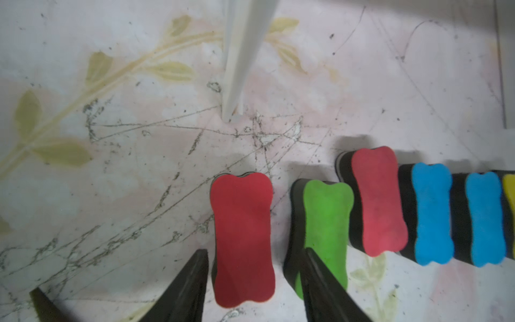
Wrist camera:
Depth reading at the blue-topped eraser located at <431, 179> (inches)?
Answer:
Somewhere near 5.4 inches.
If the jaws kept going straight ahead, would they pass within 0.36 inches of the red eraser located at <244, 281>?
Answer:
No.
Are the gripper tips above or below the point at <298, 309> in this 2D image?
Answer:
In the 2D image, the gripper tips are above the point at <298, 309>.
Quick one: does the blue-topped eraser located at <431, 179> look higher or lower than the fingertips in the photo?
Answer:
In the photo, the blue-topped eraser located at <431, 179> appears higher than the fingertips.
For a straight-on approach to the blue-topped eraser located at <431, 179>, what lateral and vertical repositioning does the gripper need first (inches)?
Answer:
I'd say 5.4 inches to the right and 0.4 inches up.
